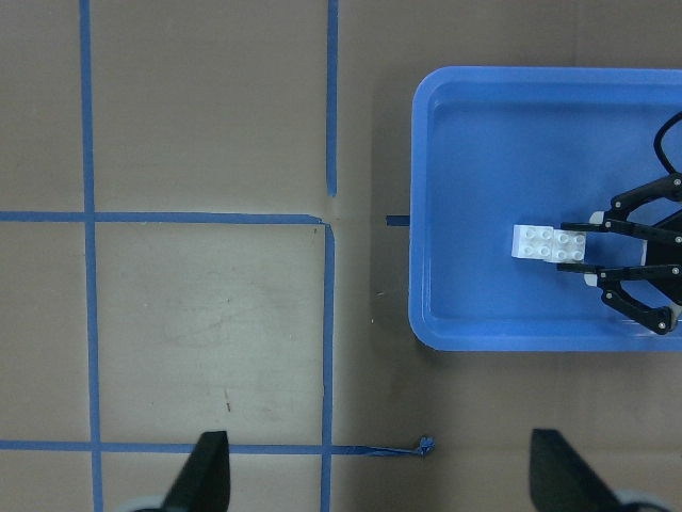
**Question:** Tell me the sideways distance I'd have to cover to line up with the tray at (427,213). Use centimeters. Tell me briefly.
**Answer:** Approximately 6.9cm to the right.

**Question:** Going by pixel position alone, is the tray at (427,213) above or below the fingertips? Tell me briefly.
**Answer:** The tray at (427,213) appears above the fingertips in the picture.

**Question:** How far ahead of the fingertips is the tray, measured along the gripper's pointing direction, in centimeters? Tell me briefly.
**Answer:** 34.2cm ahead.

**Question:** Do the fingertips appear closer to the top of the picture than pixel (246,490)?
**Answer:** Yes.

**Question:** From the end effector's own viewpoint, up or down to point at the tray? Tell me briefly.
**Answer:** Move the hand up.

